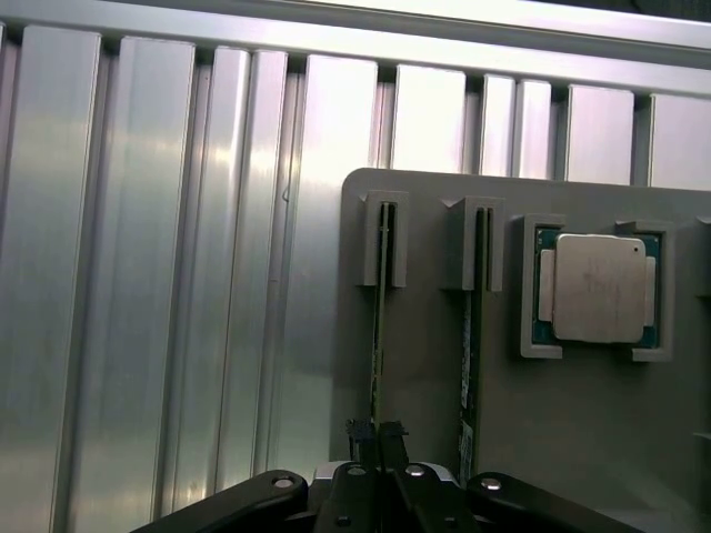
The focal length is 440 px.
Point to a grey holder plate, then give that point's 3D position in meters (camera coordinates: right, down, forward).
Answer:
(422, 400), at (0.028, 0.054, 0.182)

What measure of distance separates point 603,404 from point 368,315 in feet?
0.36

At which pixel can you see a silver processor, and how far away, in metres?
[600,290], 0.175 metres

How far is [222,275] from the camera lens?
0.19 meters

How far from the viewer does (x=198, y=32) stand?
188mm

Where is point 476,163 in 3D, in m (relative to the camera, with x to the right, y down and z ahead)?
(0.054, -0.048, 0.195)

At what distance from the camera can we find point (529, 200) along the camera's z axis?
0.19 m

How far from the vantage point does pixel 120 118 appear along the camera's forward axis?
0.18 meters

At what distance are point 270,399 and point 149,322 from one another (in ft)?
0.20

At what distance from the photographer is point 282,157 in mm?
191

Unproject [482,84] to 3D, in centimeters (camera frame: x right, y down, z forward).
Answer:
(5.8, -8.5, 19.8)

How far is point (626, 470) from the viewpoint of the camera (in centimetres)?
18.7

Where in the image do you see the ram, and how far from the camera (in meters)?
(382, 301), 0.162 meters

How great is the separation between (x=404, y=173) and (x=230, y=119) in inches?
3.10

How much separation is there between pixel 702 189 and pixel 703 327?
6.4 cm

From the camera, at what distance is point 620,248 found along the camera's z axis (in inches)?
6.93

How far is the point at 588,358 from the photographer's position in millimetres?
187
